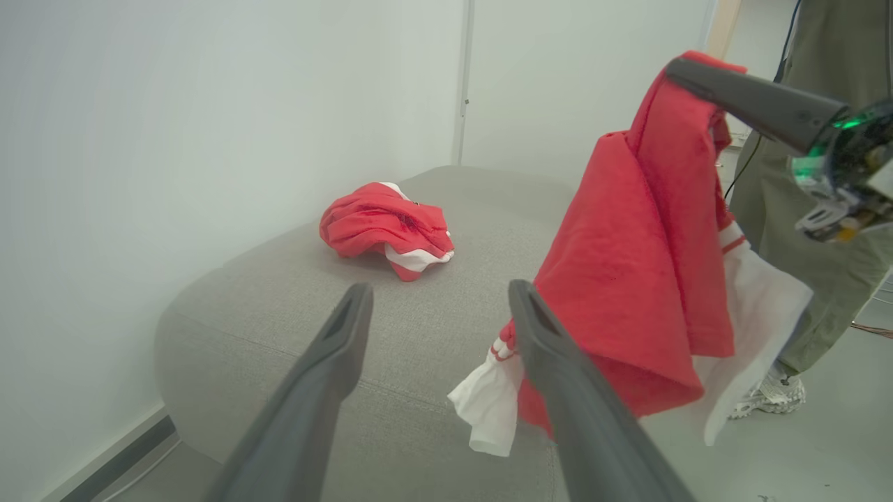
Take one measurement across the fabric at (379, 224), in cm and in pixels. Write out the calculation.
Real span ≈ 17.9 cm
Edges: (330, 205), (453, 253)
Span in pixels = √((453 - 330)² + (253 - 205)²) = 132 px
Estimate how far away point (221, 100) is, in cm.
56.1
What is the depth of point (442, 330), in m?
0.370
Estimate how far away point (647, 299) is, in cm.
16.6
